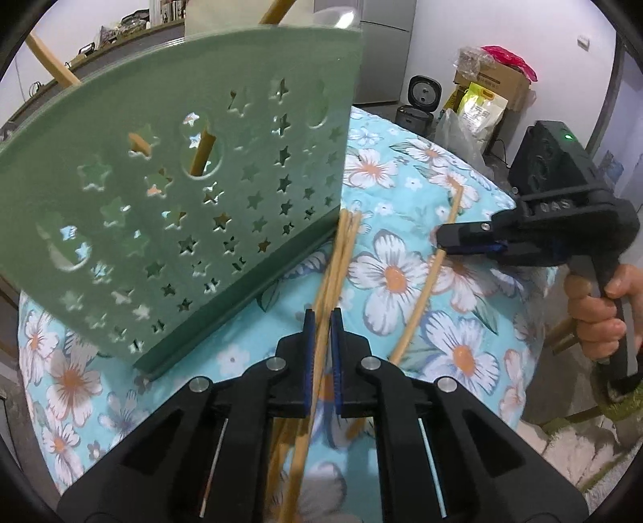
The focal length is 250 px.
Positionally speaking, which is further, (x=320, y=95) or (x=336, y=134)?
(x=336, y=134)

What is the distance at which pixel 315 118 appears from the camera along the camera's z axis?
106mm

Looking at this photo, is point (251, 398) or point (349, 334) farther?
point (349, 334)

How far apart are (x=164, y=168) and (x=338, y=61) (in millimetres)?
89

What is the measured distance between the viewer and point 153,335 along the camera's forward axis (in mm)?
101

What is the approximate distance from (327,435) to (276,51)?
170mm

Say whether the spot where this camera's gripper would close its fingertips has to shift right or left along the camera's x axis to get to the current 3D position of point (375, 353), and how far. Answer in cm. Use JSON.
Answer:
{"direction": "right", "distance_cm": 3.0}

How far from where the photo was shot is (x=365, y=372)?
0.075 metres

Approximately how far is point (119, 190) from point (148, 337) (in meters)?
0.080

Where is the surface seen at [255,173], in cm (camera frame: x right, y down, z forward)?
(-3.0, -3.6, 10.1)

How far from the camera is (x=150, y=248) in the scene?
7.8 cm

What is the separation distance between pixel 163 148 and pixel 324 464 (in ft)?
0.493

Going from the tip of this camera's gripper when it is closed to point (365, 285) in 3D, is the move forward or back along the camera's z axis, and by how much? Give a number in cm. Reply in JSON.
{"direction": "forward", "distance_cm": 2.8}

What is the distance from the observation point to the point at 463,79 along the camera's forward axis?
112.7cm

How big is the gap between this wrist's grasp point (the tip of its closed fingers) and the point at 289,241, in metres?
0.054

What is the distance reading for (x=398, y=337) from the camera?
137 millimetres

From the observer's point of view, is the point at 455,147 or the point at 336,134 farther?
the point at 455,147

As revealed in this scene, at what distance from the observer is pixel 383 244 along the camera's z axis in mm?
180

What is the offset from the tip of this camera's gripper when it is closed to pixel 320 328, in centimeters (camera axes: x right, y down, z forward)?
(-0.1, 0.6, 0.5)

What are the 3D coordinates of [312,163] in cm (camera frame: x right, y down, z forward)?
(-0.6, -5.0, 12.7)

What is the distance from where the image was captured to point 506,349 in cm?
13.1

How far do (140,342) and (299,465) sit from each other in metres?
0.101

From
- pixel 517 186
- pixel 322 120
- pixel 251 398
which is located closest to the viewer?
pixel 251 398

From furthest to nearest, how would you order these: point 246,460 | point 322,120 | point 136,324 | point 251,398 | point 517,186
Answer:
point 517,186 > point 322,120 > point 136,324 > point 251,398 > point 246,460

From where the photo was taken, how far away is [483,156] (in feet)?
4.489

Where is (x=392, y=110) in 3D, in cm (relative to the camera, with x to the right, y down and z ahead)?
(59.3, -124.7, 179.9)

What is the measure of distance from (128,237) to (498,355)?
0.212 m
